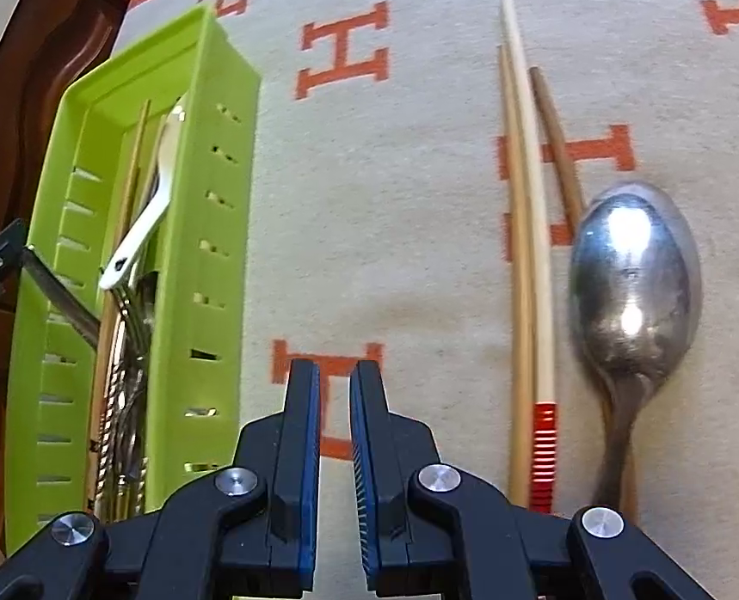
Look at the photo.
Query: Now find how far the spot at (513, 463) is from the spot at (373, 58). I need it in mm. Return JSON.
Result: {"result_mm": 164}
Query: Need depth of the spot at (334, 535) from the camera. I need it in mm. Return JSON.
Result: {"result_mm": 170}
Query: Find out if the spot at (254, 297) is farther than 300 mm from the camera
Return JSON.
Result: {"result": false}
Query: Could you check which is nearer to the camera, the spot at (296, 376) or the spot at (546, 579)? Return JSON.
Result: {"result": "spot at (546, 579)"}
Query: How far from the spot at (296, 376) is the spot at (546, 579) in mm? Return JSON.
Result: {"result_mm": 67}
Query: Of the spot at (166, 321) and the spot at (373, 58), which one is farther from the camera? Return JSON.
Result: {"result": "spot at (373, 58)"}
